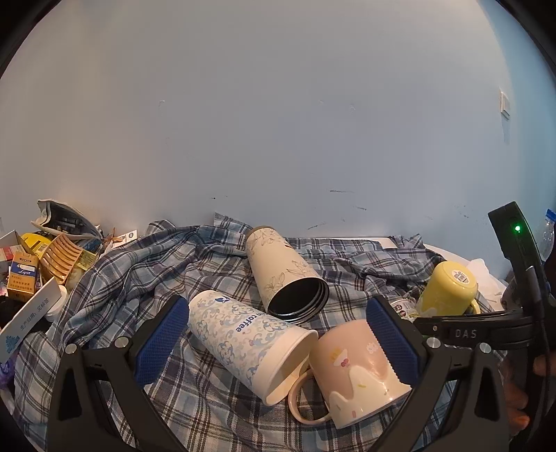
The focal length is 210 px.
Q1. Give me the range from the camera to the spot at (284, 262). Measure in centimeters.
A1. about 26.3 centimeters

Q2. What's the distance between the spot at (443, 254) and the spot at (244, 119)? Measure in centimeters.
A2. about 56.4 centimeters

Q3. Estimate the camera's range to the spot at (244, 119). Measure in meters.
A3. about 0.349 meters

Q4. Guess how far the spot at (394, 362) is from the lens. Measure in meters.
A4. about 0.070 meters

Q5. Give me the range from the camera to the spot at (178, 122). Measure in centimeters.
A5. about 33.2 centimeters

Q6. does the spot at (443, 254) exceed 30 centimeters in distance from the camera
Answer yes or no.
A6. yes

